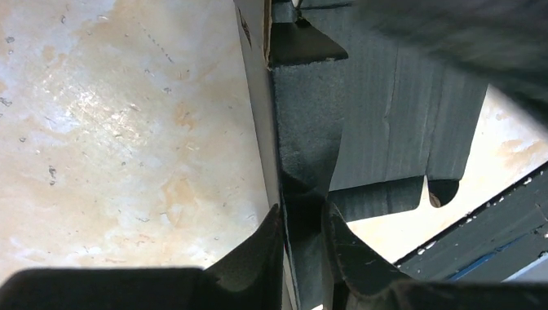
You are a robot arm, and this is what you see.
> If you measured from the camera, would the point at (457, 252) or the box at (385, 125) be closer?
The box at (385, 125).
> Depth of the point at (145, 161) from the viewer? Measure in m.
0.191 meters.
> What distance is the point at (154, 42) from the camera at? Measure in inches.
6.3 inches.
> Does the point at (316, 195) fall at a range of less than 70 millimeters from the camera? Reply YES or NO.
NO.
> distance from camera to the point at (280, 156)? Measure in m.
0.111 meters.
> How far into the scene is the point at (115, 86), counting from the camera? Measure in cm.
16.7 centimeters.
